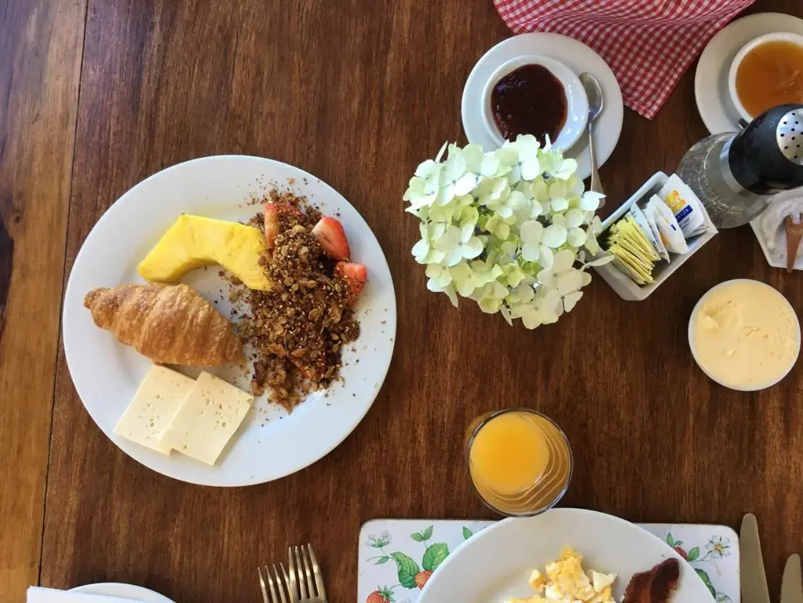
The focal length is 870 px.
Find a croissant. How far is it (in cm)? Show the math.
Location: (165, 323)
Opposite edges: (85, 298), (241, 349)
Size in pixels = √((241 − 85)² + (349 − 298)²) = 164 px
Actual size ≈ 13.3 cm
Depth = focal length × actual size / size in pixels = 870 × 13.3 / 164 = 70.6 cm
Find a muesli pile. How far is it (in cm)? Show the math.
Location: (301, 301)
Opposite edges: (290, 408), (304, 200)
Size in pixels = √((304 − 290)² + (408 − 200)²) = 208 px
Actual size ≈ 17.1 cm
Depth = focal length × actual size / size in pixels = 870 × 17.1 / 208 = 71.5 cm
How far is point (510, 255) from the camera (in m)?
0.564
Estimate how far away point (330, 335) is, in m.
0.718
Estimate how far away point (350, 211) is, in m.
0.720
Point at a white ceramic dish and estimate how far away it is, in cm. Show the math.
Location: (128, 367)
Opposite edges: (113, 206), (340, 442)
Size in pixels = √((340 − 113)² + (442 − 206)²) = 327 px
Actual size ≈ 27.1 cm
Depth = focal length × actual size / size in pixels = 870 × 27.1 / 327 = 72.1 cm
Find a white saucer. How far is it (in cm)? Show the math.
Location: (573, 62)
Opposite edges: (472, 71), (622, 110)
Size in pixels = √((622 − 472)² + (110 − 71)²) = 155 px
Actual size ≈ 12.9 cm
Depth = focal length × actual size / size in pixels = 870 × 12.9 / 155 = 72.4 cm
